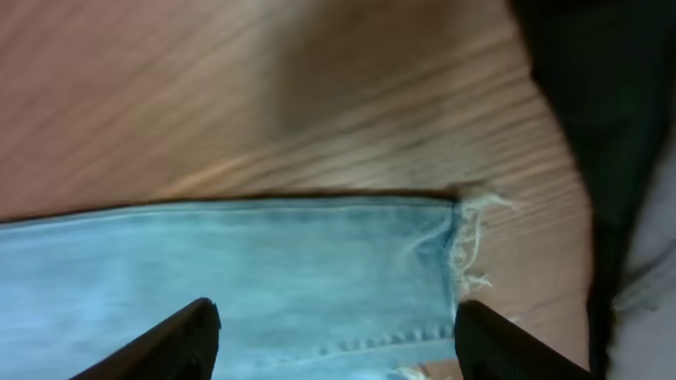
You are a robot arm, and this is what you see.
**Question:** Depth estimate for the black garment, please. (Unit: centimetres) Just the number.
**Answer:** 12.6

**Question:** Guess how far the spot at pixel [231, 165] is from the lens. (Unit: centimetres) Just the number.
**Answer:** 17.6

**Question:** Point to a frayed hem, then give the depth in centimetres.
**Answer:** [463, 245], 19.9 cm

